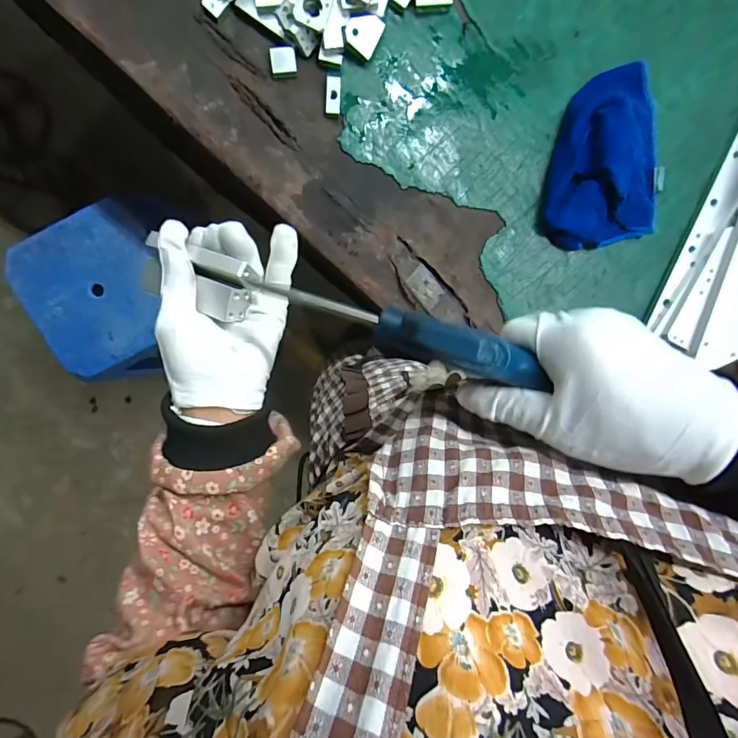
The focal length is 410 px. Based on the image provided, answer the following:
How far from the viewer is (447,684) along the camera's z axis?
0.142m

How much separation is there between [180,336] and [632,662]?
28.8cm

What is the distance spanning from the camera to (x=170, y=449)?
0.950ft

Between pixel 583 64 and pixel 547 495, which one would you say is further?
pixel 583 64

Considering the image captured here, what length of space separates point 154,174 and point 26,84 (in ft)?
1.408

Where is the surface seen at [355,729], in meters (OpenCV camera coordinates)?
(-0.004, 0.114, 0.131)

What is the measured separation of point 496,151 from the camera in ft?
1.565

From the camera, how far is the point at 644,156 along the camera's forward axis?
0.475m

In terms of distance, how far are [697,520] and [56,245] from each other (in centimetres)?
94.9

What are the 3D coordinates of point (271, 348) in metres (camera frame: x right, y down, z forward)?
(-0.071, -0.015, 0.302)

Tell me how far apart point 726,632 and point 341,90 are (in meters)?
0.533

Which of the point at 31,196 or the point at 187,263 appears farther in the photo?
the point at 31,196

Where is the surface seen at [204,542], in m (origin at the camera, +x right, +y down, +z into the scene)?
(-0.110, 0.116, 0.278)

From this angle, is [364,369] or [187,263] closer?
[187,263]

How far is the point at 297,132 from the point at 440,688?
1.638 ft

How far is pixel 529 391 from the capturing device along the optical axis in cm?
21.3

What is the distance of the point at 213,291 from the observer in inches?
12.01

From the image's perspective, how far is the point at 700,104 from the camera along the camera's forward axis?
484 mm

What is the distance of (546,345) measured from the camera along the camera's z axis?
0.670ft

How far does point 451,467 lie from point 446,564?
0.152 feet

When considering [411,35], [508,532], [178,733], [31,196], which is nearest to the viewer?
[178,733]

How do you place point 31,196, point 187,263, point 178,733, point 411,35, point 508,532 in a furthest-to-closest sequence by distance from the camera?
point 31,196 > point 411,35 > point 187,263 > point 508,532 > point 178,733

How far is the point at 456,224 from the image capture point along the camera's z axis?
1.593ft
